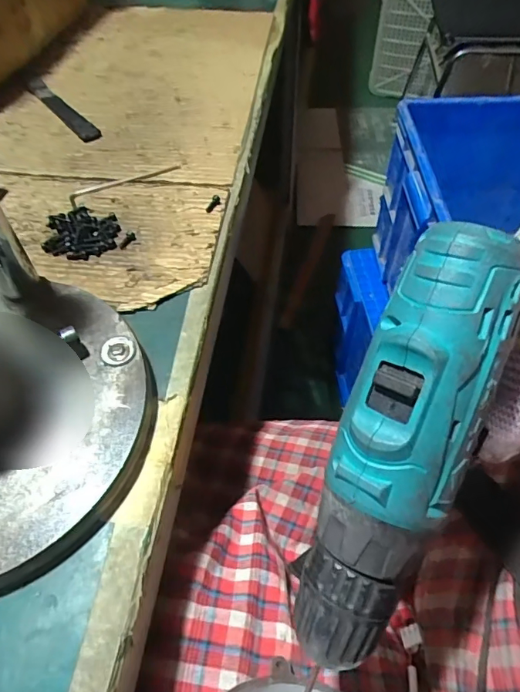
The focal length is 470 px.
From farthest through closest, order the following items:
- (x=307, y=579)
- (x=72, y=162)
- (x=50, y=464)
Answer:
(x=72, y=162) > (x=50, y=464) > (x=307, y=579)

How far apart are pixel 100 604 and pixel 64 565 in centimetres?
2.7

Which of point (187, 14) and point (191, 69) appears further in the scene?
point (187, 14)

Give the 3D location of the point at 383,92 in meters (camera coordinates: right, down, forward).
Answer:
(0.532, -1.091, 2.037)

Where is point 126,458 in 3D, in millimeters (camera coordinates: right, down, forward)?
(-71, 60, 252)

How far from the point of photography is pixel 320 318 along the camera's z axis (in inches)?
50.75

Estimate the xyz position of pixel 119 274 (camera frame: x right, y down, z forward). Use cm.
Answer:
(-10.3, -5.3, 35.0)

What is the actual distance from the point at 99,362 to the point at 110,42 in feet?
1.75

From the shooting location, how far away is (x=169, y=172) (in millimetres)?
431

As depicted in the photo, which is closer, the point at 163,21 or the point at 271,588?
the point at 271,588

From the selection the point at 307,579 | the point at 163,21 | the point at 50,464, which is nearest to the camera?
the point at 307,579

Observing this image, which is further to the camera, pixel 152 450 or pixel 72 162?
pixel 72 162

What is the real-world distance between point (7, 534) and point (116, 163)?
34.2 cm

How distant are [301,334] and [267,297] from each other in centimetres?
13.3

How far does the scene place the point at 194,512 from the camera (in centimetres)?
38.3

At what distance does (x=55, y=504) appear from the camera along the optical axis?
23.6 centimetres

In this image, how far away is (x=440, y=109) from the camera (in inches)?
30.54

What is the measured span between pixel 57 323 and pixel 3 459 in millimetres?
95

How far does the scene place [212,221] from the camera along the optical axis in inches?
15.20

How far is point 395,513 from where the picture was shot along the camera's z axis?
174mm

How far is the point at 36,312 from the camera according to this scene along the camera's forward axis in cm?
30.7

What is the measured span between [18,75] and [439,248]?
58.2cm

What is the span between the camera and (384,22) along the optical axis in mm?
1832
